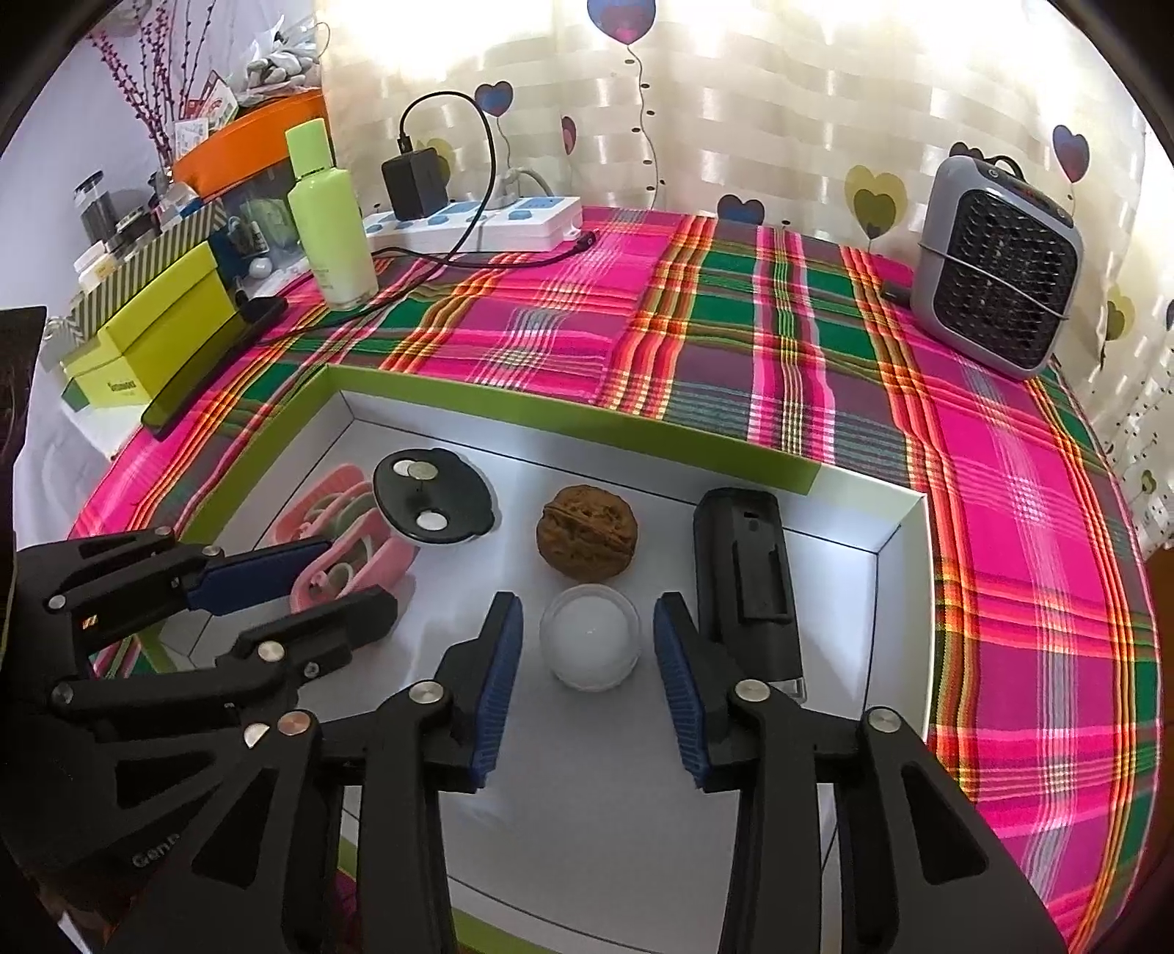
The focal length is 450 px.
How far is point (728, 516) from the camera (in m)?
0.128
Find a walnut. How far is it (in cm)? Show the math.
Position in the image: (585, 533)
Edge pixels: (541, 517), (635, 551)
Size in pixels = √((635 − 541)² + (551 − 517)²) = 100 px
True size ≈ 2.9 cm
Distance = focal length × true size / size in pixels = 450 × 2.9 / 100 = 13.1 cm
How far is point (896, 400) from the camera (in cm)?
18.6
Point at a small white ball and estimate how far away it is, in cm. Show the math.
Position in the image: (589, 637)
Edge pixels: (539, 638), (639, 638)
Size in pixels = 639 − 539 = 100 px
True size ≈ 2.6 cm
Distance = focal length × true size / size in pixels = 450 × 2.6 / 100 = 11.7 cm
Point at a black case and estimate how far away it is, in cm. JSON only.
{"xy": [745, 573], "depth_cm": 11.5}
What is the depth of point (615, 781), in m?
0.104
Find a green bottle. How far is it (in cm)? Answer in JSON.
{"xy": [331, 221], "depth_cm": 23.5}
